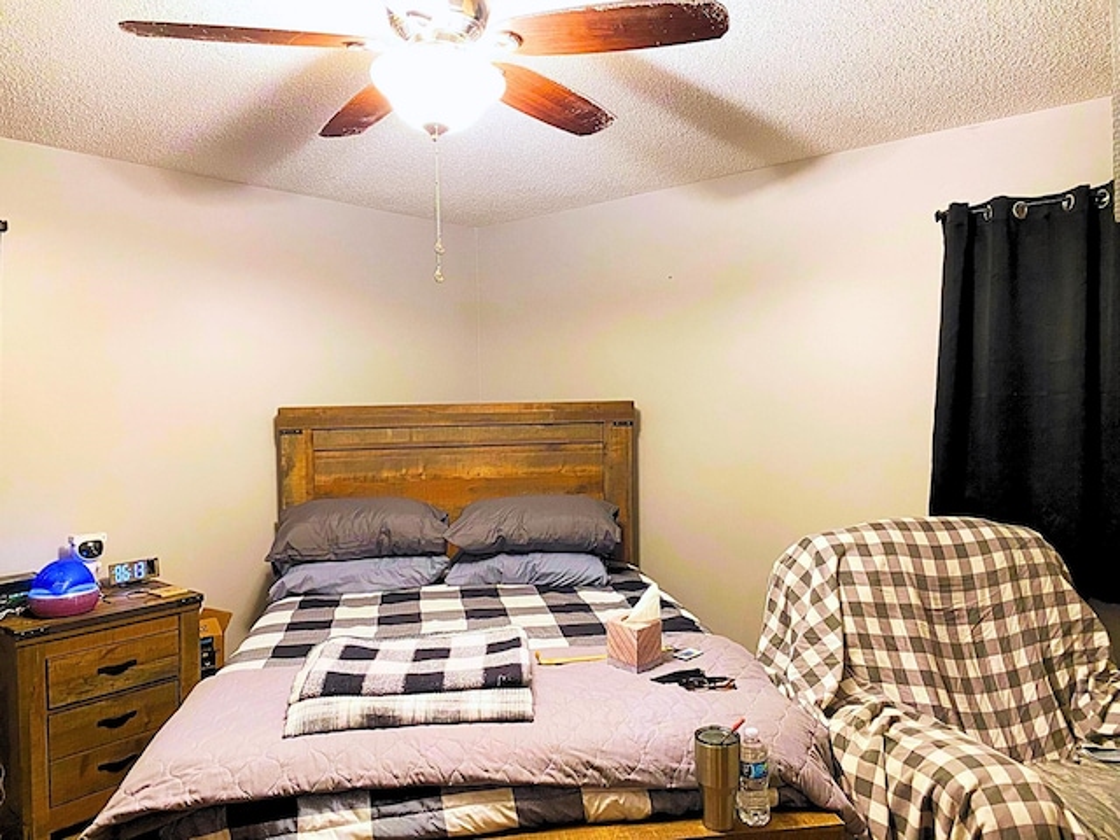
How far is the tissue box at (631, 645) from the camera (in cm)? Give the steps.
Endpoints: (606, 645), (662, 645)
Physical size ≈ 14.9 cm
Size in pixels = 662 - 606 = 56 px
Focal length ≈ 810 px
Depth = focal length * physical size / size in pixels = 810 * 14.9 / 56 = 215.5 cm
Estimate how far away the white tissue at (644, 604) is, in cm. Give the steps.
Endpoints: (656, 585), (627, 622)
Physical size ≈ 12.8 cm
Size in pixels = sqrt((656 - 627)^2 + (622 - 585)^2) = 47 px
Depth = focal length * physical size / size in pixels = 810 * 12.8 / 47 = 220.6 cm
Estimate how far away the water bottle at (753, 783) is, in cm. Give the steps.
Endpoints: (754, 727), (753, 827)
Physical size ≈ 20.9 cm
Size in pixels = sqrt((754 - 753)^2 + (827 - 727)^2) = 100 px
Depth = focal length * physical size / size in pixels = 810 * 20.9 / 100 = 169.3 cm
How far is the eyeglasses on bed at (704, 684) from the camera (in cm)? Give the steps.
Endpoints: (678, 684), (735, 683)
Physical size ≈ 14.3 cm
Size in pixels = sqrt((735 - 678)^2 + (684 - 683)^2) = 57 px
Depth = focal length * physical size / size in pixels = 810 * 14.3 / 57 = 203.2 cm
